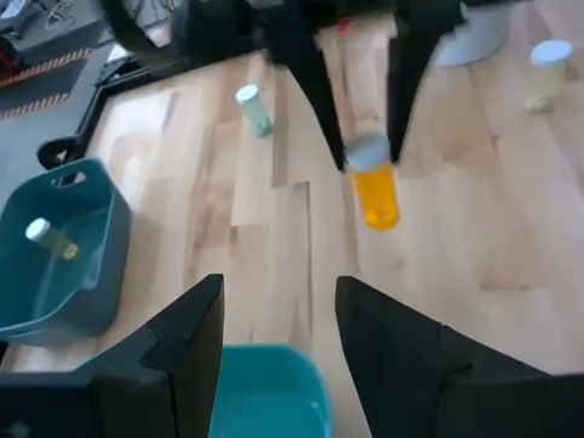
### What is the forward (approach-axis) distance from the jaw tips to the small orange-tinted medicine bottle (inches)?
Close to 5.2 inches.

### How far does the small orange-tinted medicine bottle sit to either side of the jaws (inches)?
2.7 inches to the right, approximately.

